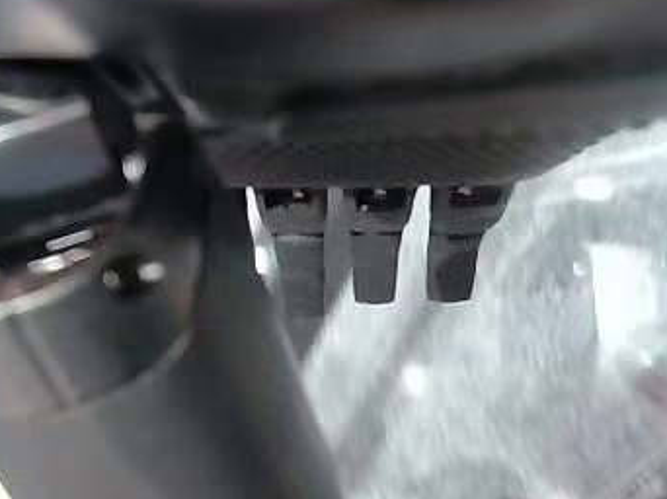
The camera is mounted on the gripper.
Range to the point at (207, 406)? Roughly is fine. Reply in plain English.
Approximately 7 cm.
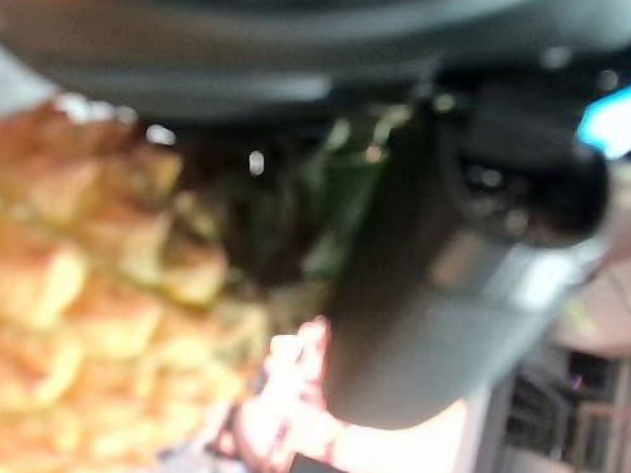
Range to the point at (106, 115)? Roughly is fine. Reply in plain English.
Approximately 9 cm.
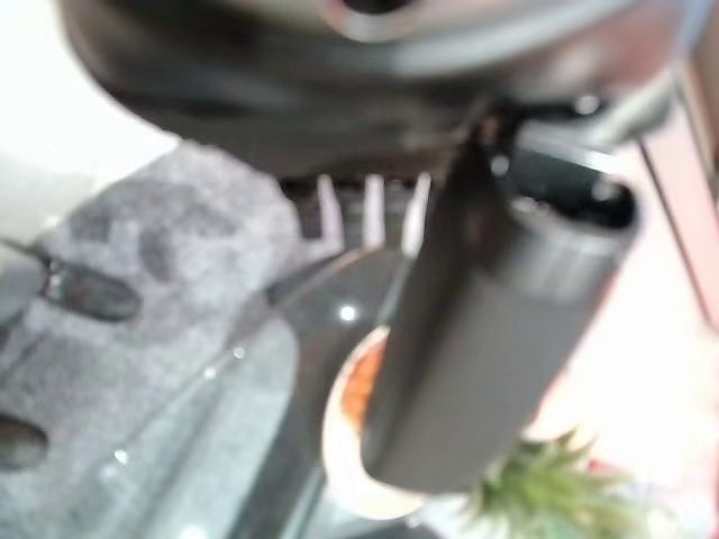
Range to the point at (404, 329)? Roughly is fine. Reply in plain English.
Approximately 8 cm.
